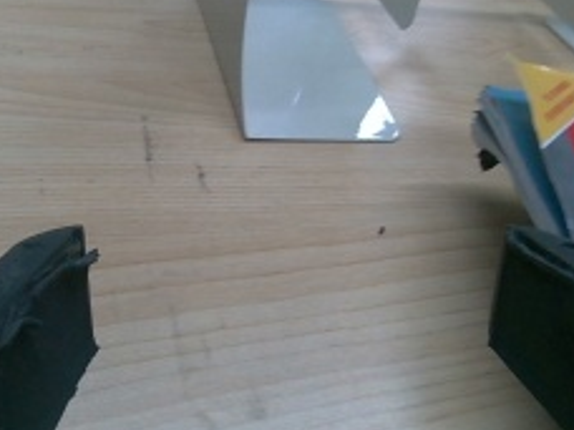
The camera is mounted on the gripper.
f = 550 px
Query: What's the z-distance of pixel <217, 222> from the camera, in cm? A rough figure will do. Tell me briefly.
Result: From where the picture was taken, pixel <217, 222> is about 22 cm away.
Query: How far is pixel <237, 114> away from pixel <227, 31>, in cm? A rough figure will do. Tell me briefly.
Result: Straight-line distance, pixel <237, 114> to pixel <227, 31>: 5 cm.
Query: How far back from pixel <56, 207> is pixel <348, 144> along the optical axis, in cm? A rough figure will do. Tell me briefly.
Result: Pixel <348, 144> is more remote from the camera than pixel <56, 207> by 7 cm.
Query: In this image, which is closer: pixel <227, 31> or pixel <373, 267>? Tell me briefly.
Result: Between pixel <227, 31> and pixel <373, 267>, the one closer to the camera is pixel <373, 267>.
Query: If I'm looking through this camera, how far away is pixel <326, 217>, in cm? A rough figure will do. Tell me briefly.
Result: Pixel <326, 217> appears at a camera distance of 23 cm.
Query: Distance between pixel <373, 267> and pixel <217, 222> please
I need it in cm. A rough figure will do. Tell me briefly.
Result: Pixel <373, 267> and pixel <217, 222> are 6 cm apart.
Query: Where along the depth axis is pixel <237, 114>, counting from the camera, in cm? A rough figure will do. Tell me briefly.
Result: The distance from the camera to pixel <237, 114> is 26 cm.
Query: What is the Euclidean distance between pixel <348, 144> and pixel <56, 207>, in cm? A rough figure will do. Tell me briefly.
Result: The real-world distance between pixel <348, 144> and pixel <56, 207> is approximately 14 cm.
